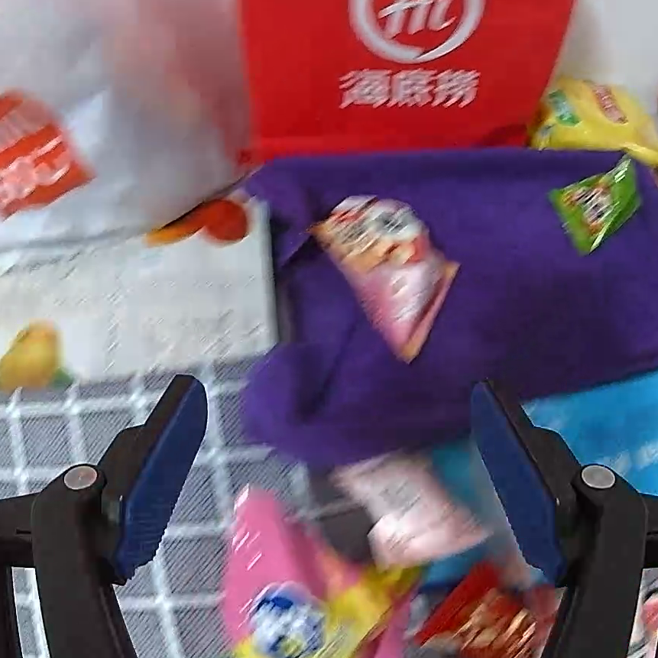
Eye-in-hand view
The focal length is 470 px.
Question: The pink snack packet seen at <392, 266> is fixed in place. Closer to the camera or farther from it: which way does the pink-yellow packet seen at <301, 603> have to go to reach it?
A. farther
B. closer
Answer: A

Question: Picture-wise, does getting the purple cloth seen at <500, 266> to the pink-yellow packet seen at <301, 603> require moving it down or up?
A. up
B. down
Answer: B

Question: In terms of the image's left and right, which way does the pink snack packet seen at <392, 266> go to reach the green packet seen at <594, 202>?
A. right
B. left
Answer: A

